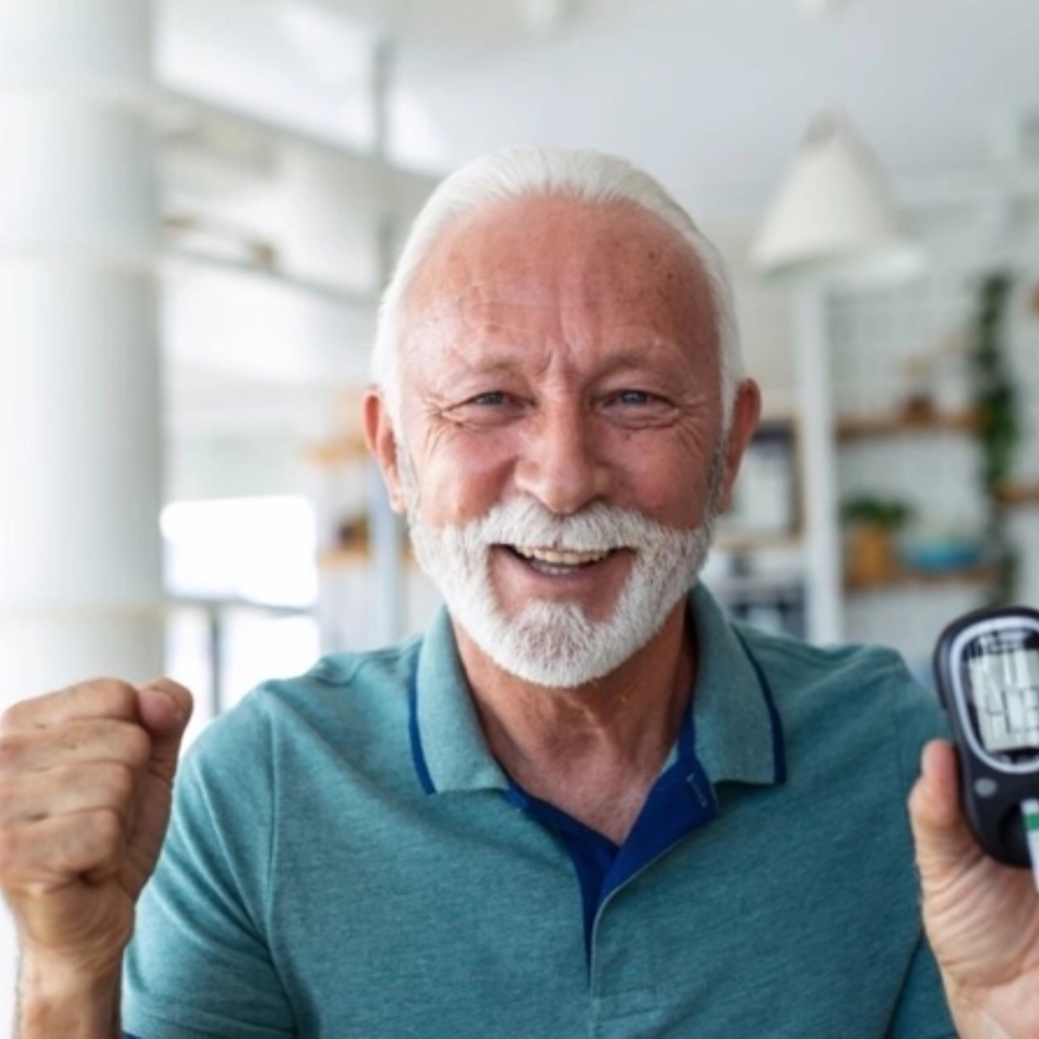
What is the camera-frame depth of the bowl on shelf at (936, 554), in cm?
696.9
